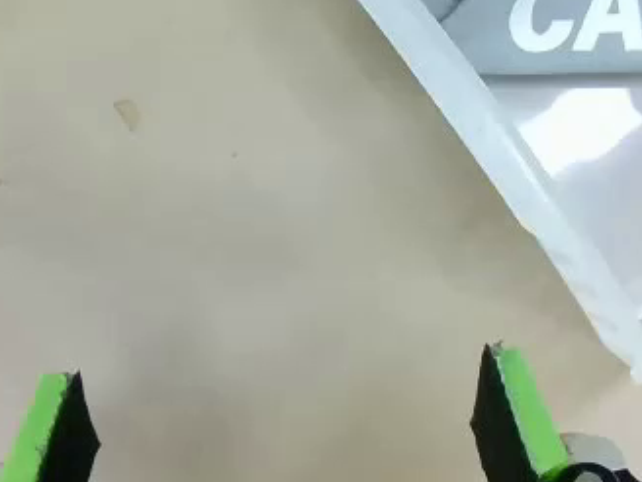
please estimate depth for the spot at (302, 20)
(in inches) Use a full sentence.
Measured from the camera, the spot at (302, 20) is 9.7 inches away.
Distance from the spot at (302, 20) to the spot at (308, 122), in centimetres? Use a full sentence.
distance from the spot at (308, 122) to the spot at (302, 20) is roughly 3.8 centimetres
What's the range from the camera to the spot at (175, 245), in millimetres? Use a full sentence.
The depth of the spot at (175, 245) is 248 millimetres.
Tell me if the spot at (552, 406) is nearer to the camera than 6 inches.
no
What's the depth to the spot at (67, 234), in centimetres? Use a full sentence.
The spot at (67, 234) sits 25.1 centimetres from the camera.
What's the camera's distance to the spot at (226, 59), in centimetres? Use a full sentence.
The distance between the lens and the spot at (226, 59) is 24.9 centimetres.
